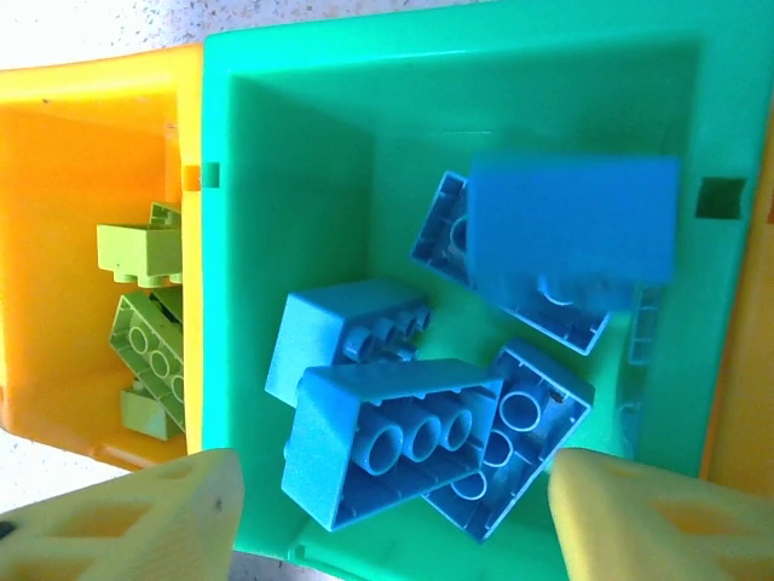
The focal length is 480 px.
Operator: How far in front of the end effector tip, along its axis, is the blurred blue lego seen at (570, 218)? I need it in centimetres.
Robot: 0.9 centimetres.
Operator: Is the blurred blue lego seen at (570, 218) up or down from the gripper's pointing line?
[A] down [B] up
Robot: [B] up
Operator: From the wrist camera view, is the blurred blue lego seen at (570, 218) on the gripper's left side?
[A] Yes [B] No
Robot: [B] No
